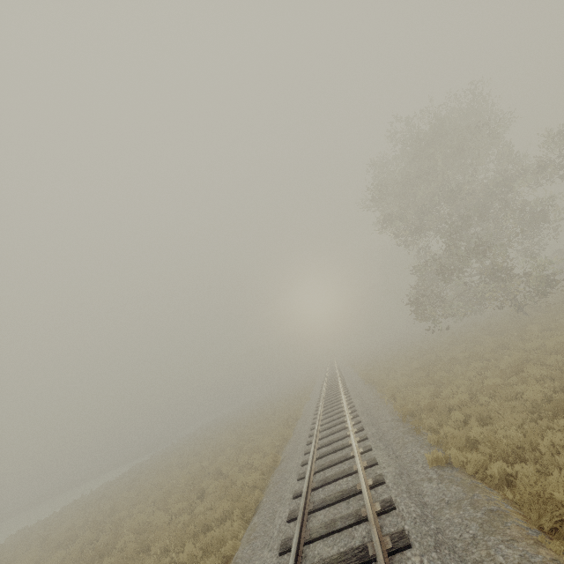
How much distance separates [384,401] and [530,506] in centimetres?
1018

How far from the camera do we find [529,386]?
8.74 meters

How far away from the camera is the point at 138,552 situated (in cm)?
992

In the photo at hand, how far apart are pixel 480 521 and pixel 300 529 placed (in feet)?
10.9

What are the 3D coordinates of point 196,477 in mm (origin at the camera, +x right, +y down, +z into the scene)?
(-4547, 10329, 14922)

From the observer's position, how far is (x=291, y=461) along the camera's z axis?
11.3 m

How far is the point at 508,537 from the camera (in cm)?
409

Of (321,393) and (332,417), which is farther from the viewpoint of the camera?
(321,393)

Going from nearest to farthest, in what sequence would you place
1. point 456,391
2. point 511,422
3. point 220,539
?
point 511,422, point 220,539, point 456,391

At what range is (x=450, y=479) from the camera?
19.4 ft

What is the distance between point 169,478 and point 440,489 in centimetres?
1869

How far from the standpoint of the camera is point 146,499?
54.8 feet

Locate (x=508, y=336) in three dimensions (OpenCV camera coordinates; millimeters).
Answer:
(13441, 3210, 16703)

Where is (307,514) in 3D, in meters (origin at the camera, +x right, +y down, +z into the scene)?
(0.60, 5.37, 6.52)

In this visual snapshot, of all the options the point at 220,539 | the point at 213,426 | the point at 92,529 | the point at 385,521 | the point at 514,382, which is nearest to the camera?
the point at 385,521

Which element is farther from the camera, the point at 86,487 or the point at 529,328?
the point at 86,487

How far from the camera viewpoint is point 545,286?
54.0ft

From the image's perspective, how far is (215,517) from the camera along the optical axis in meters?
9.24

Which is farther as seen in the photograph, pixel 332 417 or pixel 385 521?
pixel 332 417

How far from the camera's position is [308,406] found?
71.7 ft
